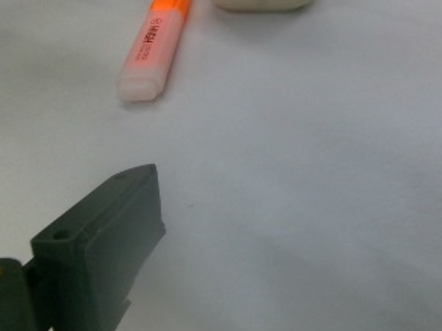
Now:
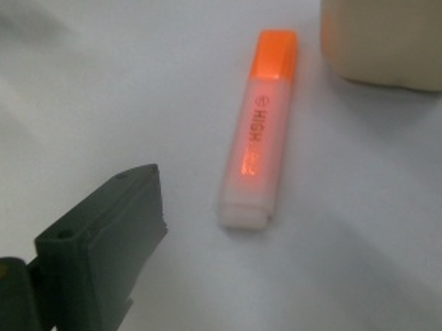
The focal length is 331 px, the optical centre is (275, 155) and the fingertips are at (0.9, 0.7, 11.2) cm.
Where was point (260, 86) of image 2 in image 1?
[155, 14]
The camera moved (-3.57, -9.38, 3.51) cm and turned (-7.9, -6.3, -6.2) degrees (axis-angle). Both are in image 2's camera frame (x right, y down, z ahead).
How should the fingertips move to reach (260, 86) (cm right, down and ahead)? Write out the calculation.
Same point in image 1: (155, 14)
Lens distortion: small
Without the rotation = (155, 14) rotated by (7.9, 6.3, 6.2) degrees = (206, -49)
Parallax in y = -49 − 86 = -135 px
Pixels from centre = -49 − 155 = -204 px
Depth = (focal length × move down − pixels from centre × move ahead) / parallax = (331 × (-9.38) − (-204) × 3.51) / (-135) = (-3104.78 − (-716.04)) / (-135) = -2388.74 / (-135) = 17.7 cm
Right of the camera = (x − centre x) × depth / focal length = (260 − 275) × 17.7 / 331 = -0.8 cm
Down from the camera = (y − centre y) × depth / focal length = (86 − 155) × 17.7 / 331 = -3.7 cm
Offset = (right, down, depth) − fingertips = (-0.8, -3.7, 17.7) − (0.9, 0.7, 11.2) = (-1.7, -4.4, 6.5) cm
Between the fingers? no
